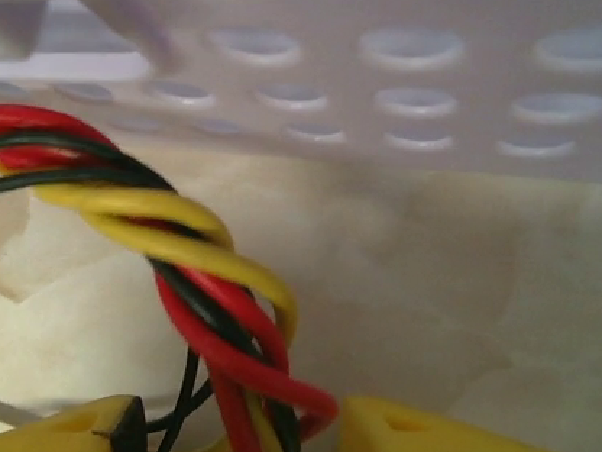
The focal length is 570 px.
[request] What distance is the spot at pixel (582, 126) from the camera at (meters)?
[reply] ~0.067 m.
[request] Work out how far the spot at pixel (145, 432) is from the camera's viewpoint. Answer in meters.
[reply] ~0.095 m.
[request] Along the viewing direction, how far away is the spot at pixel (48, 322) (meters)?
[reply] ~0.113 m.
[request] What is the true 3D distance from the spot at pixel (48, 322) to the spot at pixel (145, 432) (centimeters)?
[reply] ~3.5 cm.
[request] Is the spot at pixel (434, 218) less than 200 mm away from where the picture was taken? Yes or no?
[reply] Yes.
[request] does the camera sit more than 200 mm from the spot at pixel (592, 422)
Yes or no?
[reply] No.
